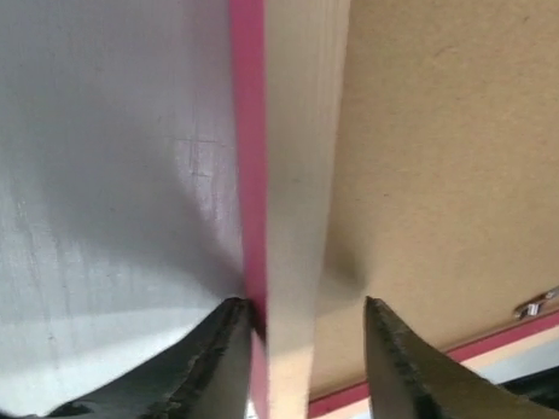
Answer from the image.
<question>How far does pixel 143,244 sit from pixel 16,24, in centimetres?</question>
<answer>Around 5.2 cm.</answer>
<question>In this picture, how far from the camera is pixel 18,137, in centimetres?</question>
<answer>Around 9.5 cm.</answer>
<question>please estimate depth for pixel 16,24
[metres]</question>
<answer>Around 0.083 m.</answer>
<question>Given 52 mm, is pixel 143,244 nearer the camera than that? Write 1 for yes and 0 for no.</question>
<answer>0</answer>
